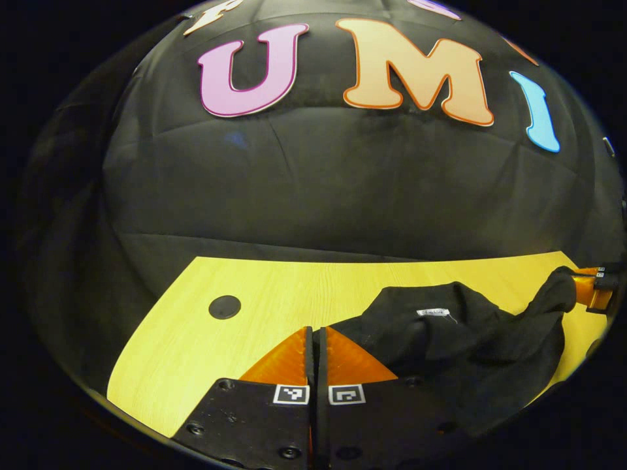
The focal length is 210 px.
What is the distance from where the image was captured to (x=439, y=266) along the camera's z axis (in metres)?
0.353

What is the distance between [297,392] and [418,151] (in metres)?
0.429

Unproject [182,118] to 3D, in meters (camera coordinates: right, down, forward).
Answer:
(-0.342, -0.342, 0.370)

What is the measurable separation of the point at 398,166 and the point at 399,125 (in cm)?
9.5

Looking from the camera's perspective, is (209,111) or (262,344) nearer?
(262,344)

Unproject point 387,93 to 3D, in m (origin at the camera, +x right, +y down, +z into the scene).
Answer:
(0.136, -0.303, 0.283)

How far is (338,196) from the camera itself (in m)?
0.402

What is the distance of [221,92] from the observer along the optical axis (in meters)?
0.331

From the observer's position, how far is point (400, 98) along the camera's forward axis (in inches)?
11.17

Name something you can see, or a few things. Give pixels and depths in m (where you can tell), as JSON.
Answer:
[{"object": "yellow wooden table", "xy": [268, 294], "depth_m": 0.295}, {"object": "black garment", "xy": [477, 346]}]

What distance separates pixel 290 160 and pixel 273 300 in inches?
11.63

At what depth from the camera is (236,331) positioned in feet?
0.720

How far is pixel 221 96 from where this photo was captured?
338 mm

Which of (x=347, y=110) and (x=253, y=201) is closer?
(x=347, y=110)

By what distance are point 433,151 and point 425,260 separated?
280 mm

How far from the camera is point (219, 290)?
29.2 cm

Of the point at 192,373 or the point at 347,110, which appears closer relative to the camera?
the point at 192,373

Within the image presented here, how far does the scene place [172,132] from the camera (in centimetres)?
38.7
